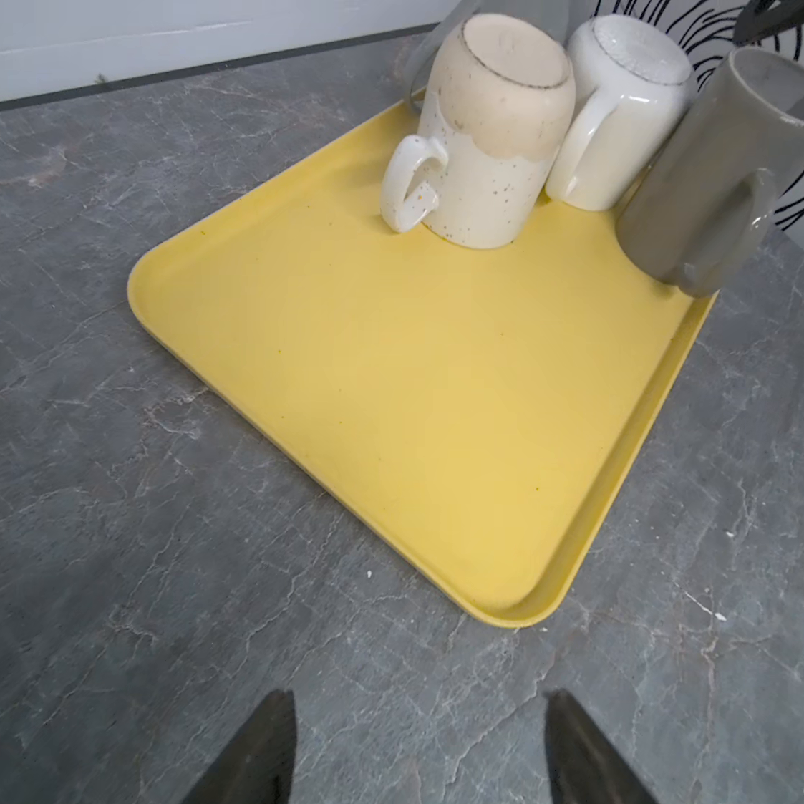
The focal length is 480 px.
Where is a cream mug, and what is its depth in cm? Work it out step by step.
Position in the image: (480, 170)
Endpoints: (422, 108), (551, 166)
Apparent size = √((551 − 422)² + (166 − 108)²) = 141 px
Physical size ≈ 8.3 cm
Depth = focal length × physical size ÷ apparent size = 480 × 8.3 ÷ 141 = 28.3 cm
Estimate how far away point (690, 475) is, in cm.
29.3
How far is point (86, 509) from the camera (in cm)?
21.0
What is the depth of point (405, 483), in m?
0.245
